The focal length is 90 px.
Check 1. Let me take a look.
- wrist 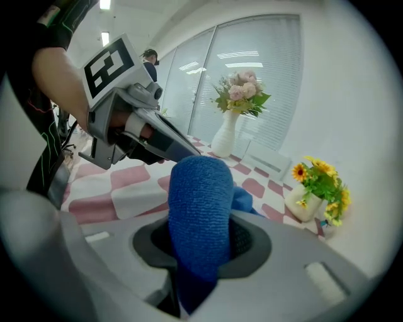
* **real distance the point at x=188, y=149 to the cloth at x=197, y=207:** 7 cm.
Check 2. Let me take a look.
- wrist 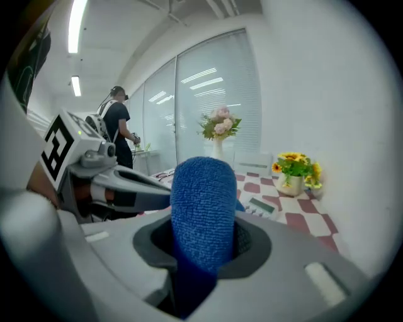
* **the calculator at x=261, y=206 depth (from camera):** 22 cm.
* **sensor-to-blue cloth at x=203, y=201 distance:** 7 cm.
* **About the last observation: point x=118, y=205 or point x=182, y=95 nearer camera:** Point x=118, y=205.
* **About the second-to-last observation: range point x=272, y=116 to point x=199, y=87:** 96 cm.
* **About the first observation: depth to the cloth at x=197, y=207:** 6 cm.
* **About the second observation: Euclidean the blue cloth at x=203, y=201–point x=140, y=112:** 252 cm.
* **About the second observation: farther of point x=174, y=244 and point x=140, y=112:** Point x=140, y=112.
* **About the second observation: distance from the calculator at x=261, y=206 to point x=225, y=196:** 22 cm.
